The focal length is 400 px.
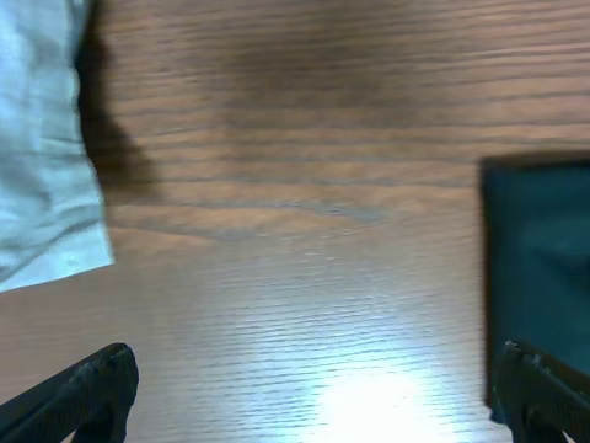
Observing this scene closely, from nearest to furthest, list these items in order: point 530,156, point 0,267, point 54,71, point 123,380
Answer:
point 123,380 → point 0,267 → point 54,71 → point 530,156

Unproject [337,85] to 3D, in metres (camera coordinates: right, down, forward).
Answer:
(0.026, -0.083, 0.243)

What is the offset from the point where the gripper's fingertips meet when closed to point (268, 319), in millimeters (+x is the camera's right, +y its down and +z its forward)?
(-21, 27, 153)

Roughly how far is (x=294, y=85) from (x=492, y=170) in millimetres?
132

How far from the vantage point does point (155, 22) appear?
9.82 inches

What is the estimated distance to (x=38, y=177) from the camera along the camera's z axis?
19.5 cm

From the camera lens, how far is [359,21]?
24.1cm

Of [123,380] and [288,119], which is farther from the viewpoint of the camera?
[288,119]

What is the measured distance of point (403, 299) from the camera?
243 millimetres

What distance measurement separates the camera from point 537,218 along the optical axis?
9.26 inches

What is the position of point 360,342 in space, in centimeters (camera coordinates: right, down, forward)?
(4.1, 7.5, 24.5)

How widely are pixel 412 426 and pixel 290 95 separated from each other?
0.218 meters

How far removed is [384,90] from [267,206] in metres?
0.100

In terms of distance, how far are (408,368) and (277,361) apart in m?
0.082

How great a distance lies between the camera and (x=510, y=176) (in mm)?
237

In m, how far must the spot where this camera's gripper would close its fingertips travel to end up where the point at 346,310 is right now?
0.154

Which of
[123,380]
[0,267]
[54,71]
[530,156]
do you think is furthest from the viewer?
[530,156]

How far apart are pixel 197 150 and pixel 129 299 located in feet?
0.333

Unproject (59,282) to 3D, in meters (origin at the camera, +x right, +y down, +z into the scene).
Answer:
(-0.147, 0.038, 0.256)

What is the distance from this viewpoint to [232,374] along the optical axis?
0.251 metres

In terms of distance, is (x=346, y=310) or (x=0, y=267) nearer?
(x=0, y=267)

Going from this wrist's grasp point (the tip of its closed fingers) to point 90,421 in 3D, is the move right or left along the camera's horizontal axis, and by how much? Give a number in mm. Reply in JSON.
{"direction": "left", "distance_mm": 46}

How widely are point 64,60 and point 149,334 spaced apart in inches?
6.32

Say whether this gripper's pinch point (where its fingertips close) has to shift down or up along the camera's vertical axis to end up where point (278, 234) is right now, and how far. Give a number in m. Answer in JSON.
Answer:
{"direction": "up", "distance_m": 0.026}

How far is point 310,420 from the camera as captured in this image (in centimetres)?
24.8

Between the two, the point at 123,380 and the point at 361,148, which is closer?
the point at 123,380

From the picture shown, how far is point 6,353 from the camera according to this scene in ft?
0.851
